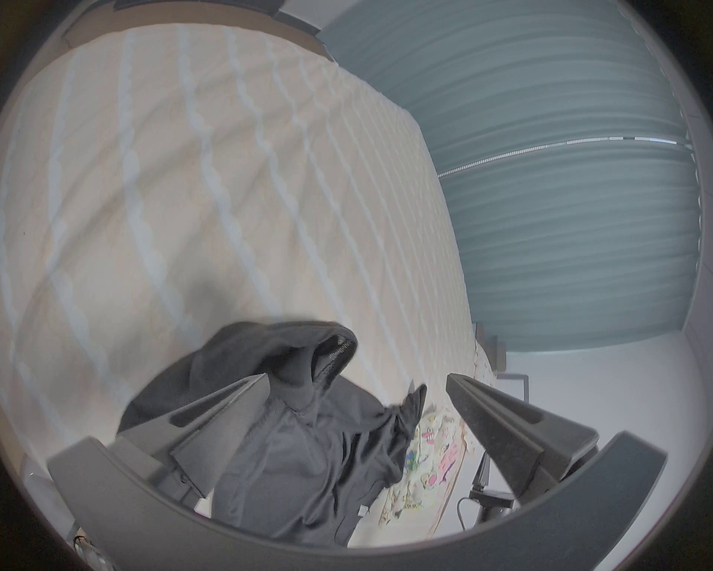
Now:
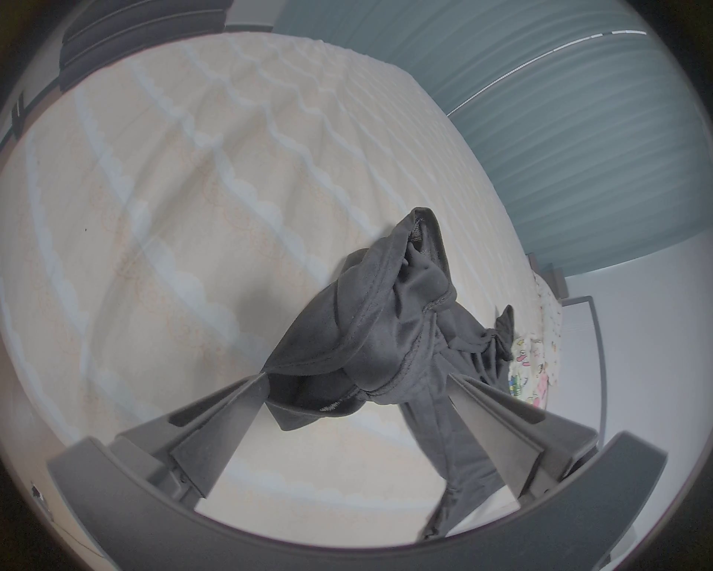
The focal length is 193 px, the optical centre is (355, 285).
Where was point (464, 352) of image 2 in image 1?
[345, 433]
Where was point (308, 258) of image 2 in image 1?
[180, 319]
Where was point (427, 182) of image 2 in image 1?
[371, 246]
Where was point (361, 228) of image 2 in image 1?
[254, 294]
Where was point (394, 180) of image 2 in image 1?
[325, 242]
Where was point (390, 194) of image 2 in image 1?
[311, 257]
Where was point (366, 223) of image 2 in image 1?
[262, 289]
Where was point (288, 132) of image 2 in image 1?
[218, 167]
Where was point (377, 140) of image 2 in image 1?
[328, 191]
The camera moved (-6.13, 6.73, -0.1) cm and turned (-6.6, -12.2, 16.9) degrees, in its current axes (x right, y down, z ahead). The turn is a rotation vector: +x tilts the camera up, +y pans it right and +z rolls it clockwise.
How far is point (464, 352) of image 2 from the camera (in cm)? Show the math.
Match in image 1: (345, 433)
Lens distortion: too large to triangulate
Depth ≈ 23.8 cm
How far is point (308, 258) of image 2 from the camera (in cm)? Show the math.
Match in image 1: (180, 319)
Lens distortion: too large to triangulate
Depth ≈ 14.9 cm
